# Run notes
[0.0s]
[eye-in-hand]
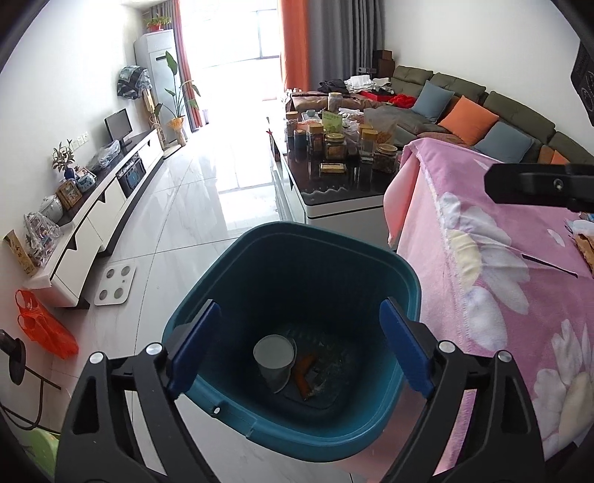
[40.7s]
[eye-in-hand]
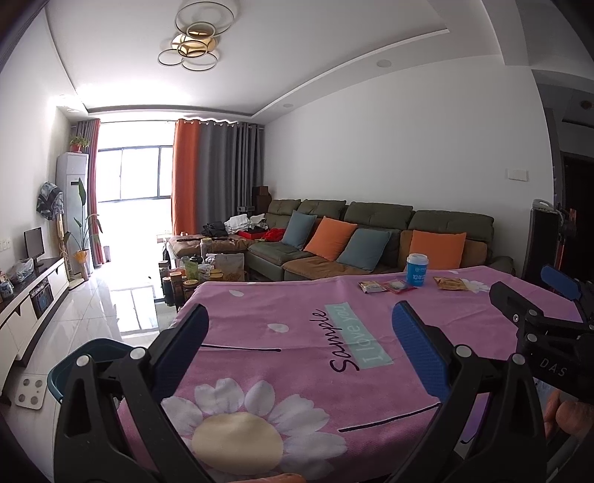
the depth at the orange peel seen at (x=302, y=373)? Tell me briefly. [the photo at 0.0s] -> I'd say 29.7 cm.
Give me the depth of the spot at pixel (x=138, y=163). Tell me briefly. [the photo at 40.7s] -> Roughly 353.6 cm.
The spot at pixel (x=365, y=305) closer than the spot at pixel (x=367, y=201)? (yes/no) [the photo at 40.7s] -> yes
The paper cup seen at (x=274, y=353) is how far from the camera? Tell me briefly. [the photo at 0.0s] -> Roughly 26.7 cm from the viewpoint.
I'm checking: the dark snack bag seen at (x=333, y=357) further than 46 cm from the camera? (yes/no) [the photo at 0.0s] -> no
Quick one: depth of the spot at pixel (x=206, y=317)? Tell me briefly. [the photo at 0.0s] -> Approximately 9.2 cm.
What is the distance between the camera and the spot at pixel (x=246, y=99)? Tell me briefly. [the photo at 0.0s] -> About 366.3 cm from the camera.
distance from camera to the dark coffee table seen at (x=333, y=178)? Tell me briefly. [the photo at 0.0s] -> Roughly 84.7 cm.
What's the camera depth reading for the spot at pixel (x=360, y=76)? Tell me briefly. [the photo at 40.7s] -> It's about 202.0 cm away.
